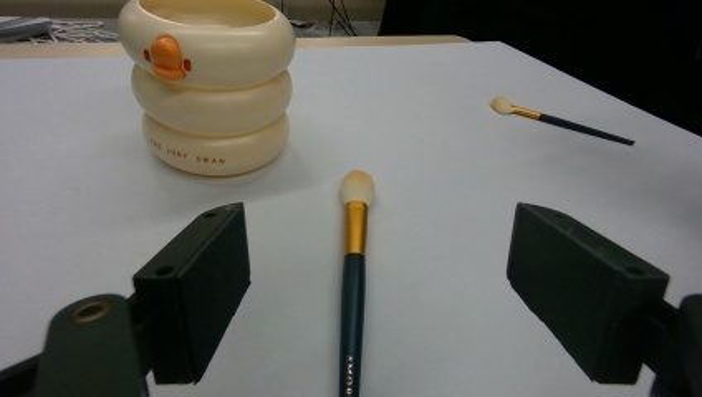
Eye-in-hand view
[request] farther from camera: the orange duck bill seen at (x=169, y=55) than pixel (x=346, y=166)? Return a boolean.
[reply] False
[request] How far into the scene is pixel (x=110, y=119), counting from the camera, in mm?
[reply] 282 mm.
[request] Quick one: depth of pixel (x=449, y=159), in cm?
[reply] I'd estimate 32.5 cm.
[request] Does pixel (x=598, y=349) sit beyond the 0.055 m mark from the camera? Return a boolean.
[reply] True
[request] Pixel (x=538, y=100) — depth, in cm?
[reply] It's about 47.1 cm away.
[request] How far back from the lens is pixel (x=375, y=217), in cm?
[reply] Approximately 25.0 cm.
